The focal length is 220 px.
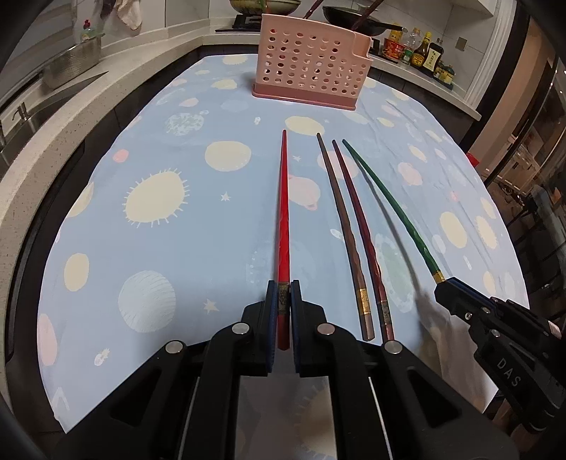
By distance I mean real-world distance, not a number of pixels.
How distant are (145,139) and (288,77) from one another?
0.747 feet

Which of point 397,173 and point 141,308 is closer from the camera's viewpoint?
point 141,308

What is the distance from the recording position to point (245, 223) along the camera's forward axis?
172 millimetres

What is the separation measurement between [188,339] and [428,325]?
0.189 metres

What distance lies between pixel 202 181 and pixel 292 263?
0.111 meters

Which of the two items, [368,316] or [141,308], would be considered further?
[368,316]

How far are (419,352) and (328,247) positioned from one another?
0.121 m

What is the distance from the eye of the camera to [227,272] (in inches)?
5.86

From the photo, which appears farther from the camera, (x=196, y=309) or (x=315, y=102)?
(x=315, y=102)

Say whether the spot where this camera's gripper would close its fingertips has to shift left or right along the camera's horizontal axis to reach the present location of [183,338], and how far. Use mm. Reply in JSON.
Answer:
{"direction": "left", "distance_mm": 65}

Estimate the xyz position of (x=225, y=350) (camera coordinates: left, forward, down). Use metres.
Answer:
(0.019, 0.063, 0.040)

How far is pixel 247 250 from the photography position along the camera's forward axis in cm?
16.0

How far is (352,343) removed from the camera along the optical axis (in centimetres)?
6.5

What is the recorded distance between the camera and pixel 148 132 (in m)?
0.216

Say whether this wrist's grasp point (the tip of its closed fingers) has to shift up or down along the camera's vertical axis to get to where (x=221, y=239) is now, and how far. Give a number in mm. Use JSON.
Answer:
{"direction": "up", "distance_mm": 28}

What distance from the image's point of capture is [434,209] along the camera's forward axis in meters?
0.224

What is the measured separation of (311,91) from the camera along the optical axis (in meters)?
0.300

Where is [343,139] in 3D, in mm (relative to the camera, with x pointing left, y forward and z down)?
(-79, 262, -119)

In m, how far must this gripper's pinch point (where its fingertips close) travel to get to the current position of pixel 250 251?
0.042

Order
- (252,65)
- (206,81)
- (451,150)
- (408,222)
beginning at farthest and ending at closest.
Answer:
(252,65), (451,150), (206,81), (408,222)

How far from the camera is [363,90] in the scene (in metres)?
0.417

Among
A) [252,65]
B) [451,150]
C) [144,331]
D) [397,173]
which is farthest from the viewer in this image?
[252,65]

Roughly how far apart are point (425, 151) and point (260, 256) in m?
0.341

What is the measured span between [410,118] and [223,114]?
40.6 cm

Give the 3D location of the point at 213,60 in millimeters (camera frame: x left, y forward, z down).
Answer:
(174, 399, -421)

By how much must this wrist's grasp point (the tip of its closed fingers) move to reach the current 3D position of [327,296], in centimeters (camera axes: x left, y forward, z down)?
(-3.2, 1.9, 1.3)

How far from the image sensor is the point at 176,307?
0.421 feet
